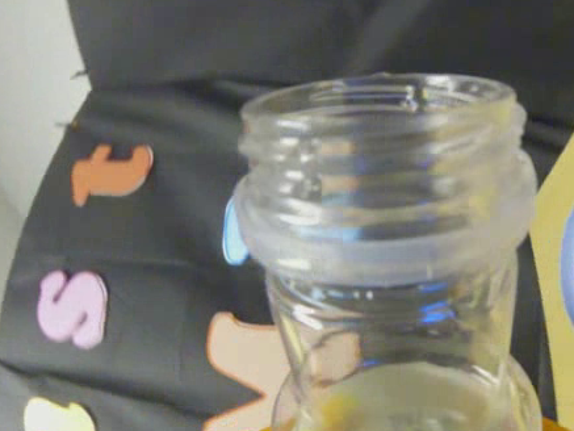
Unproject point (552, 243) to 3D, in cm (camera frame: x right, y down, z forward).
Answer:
(40.5, 4.7, 57.2)

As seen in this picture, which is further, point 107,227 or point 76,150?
point 76,150

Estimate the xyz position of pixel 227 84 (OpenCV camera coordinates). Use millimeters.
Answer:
(-196, -439, 1231)

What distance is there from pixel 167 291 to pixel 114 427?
0.352 m

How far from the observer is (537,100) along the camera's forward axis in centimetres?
88.3

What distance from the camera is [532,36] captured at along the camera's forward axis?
0.745 metres

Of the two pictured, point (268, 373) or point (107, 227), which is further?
point (107, 227)

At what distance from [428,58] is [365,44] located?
0.523 feet

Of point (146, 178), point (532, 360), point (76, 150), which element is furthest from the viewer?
point (76, 150)

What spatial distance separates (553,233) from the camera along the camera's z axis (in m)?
0.571

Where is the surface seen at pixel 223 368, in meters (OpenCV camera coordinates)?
(-0.131, 0.313, 0.745)

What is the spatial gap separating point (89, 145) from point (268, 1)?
741 mm

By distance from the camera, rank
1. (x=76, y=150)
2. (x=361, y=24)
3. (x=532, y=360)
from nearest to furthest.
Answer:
(x=532, y=360) → (x=361, y=24) → (x=76, y=150)

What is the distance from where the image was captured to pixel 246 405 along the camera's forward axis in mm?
697

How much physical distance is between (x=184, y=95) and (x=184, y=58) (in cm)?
13.1

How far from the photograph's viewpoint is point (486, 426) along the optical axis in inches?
3.23

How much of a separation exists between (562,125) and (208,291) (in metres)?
0.954

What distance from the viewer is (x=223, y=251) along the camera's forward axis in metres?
0.915

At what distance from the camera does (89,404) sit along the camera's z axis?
2.531ft

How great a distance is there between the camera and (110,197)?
111.3 centimetres

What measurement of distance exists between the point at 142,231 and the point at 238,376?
18.56 inches

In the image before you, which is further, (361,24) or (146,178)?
(146,178)

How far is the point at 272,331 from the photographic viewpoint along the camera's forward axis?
0.760 meters
